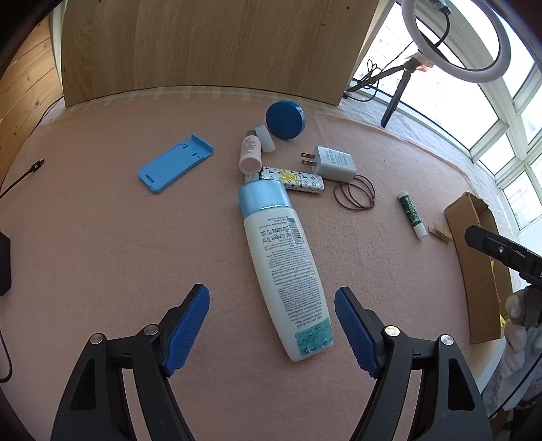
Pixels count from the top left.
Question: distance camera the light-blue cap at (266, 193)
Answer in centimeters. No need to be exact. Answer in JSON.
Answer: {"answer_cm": 16}

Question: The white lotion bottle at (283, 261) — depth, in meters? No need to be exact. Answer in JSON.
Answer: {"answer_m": 0.14}

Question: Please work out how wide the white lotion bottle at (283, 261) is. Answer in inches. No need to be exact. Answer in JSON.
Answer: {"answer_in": 2}

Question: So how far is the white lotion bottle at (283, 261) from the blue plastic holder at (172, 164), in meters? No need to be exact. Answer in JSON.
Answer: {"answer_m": 0.14}

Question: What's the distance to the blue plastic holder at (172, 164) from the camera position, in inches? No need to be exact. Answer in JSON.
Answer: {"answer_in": 7}

